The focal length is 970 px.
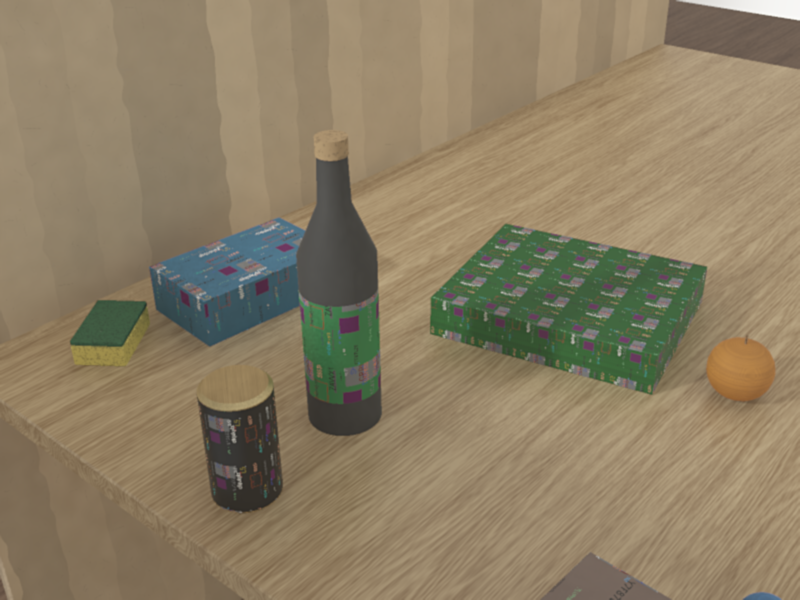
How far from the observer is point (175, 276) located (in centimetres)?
112.9

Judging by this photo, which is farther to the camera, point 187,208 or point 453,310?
point 187,208

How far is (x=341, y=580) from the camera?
2.626 ft

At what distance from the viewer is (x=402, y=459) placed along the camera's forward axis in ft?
3.061

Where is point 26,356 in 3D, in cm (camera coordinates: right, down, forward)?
(-42.3, 6.4, 109.7)

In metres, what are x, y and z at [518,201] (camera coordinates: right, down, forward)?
(0.177, -0.147, 1.444)

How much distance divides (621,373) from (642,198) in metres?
0.499

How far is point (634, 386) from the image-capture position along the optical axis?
1.023 m

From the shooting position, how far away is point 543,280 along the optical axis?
1.131 meters

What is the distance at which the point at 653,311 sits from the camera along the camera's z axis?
1067 millimetres

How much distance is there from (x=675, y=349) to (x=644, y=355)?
10.2cm

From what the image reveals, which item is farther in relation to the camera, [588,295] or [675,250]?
[675,250]

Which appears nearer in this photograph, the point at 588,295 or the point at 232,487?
the point at 232,487

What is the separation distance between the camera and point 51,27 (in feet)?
3.419

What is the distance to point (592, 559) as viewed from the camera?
736 millimetres

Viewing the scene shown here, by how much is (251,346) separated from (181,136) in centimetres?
30.3

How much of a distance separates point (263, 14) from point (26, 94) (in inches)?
13.63
